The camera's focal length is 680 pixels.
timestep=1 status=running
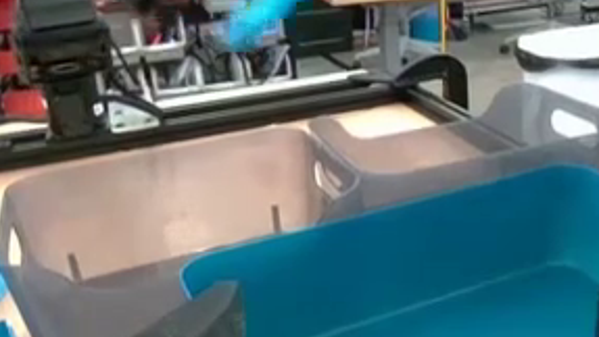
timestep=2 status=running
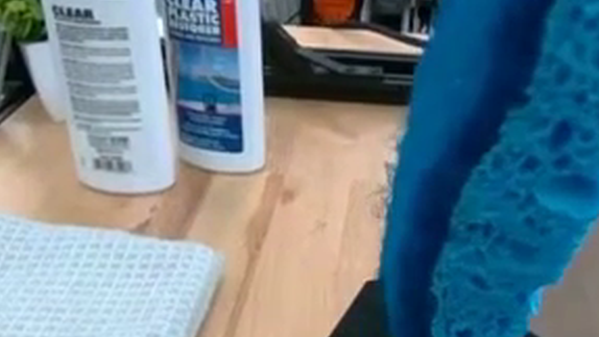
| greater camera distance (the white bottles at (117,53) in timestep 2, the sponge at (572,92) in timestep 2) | white bottles |
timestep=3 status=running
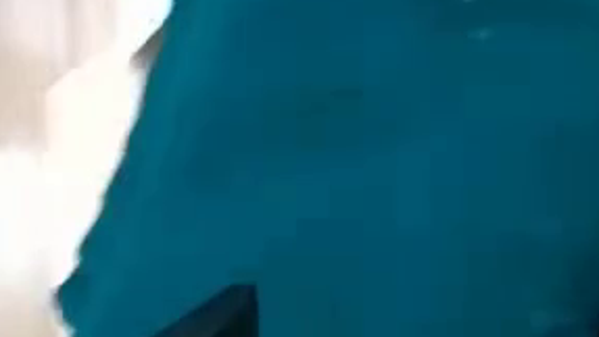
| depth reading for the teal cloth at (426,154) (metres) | 0.110 |
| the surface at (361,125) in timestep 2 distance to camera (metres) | 0.540 |
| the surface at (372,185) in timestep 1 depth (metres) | 0.383 |
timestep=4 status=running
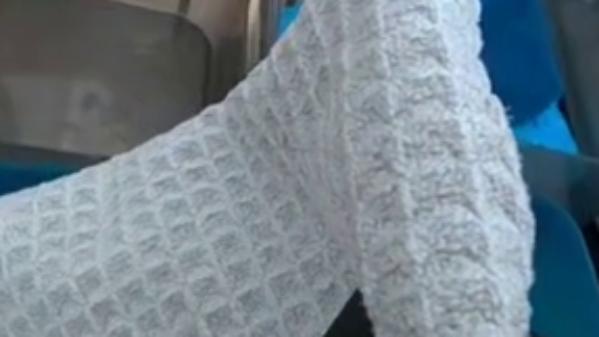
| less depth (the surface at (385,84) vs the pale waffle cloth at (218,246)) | surface at (385,84) |
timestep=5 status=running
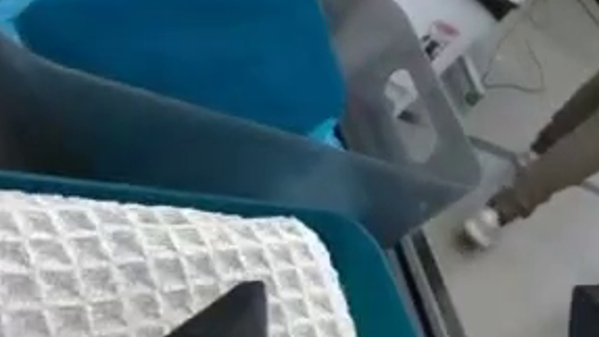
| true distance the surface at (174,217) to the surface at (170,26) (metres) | 0.095 |
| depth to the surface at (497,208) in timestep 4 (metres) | 0.076 |
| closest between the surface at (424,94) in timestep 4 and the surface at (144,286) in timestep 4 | surface at (424,94) in timestep 4 |
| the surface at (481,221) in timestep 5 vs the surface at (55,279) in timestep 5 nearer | surface at (55,279) in timestep 5 |
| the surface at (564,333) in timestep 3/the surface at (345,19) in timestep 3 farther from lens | surface at (345,19) in timestep 3 |
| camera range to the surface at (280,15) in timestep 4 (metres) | 0.258 |
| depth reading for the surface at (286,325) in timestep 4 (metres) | 0.121 |
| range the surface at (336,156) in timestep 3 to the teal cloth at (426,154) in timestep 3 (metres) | 0.018 |
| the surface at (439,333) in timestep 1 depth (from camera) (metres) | 0.373 |
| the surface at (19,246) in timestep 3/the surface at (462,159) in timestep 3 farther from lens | surface at (19,246) in timestep 3 |
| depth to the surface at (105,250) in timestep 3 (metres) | 0.154 |
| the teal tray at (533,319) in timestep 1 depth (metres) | 0.374 |
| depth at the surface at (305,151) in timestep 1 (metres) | 0.484 |
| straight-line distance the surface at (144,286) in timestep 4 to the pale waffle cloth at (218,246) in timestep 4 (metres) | 0.015 |
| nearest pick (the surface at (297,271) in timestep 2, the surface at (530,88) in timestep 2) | surface at (530,88) in timestep 2 |
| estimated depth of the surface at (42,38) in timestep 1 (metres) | 0.687 |
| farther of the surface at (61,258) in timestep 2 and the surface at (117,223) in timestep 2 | surface at (117,223) in timestep 2 |
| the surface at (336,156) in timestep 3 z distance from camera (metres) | 0.121 |
